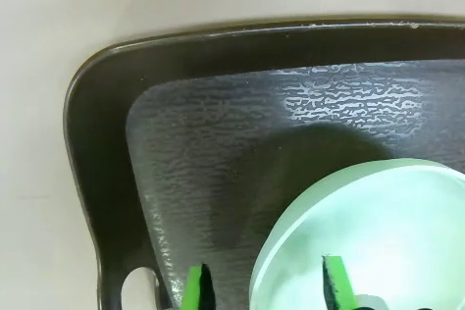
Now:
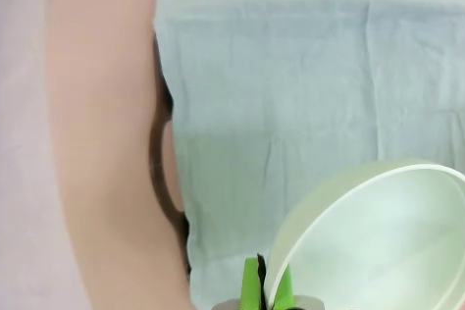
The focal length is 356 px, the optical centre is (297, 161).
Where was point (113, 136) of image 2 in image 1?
[45, 271]
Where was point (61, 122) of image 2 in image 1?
out of view
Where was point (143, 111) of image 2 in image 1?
[83, 237]
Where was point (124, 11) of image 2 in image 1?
[17, 45]
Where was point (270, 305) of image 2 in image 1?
on the gripper
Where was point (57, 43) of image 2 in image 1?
out of view
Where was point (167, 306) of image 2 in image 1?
out of view
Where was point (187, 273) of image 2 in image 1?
out of view
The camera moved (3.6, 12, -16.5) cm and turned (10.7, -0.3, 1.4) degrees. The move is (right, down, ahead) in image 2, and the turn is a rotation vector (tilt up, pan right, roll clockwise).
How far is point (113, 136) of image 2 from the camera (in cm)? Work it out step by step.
In image 1: (45, 271)
Lens distortion: too large to triangulate
Depth by eye: about 31.3 cm
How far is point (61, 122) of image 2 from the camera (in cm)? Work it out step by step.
In image 1: out of view, so can't triangulate
Depth by eye: about 29.9 cm
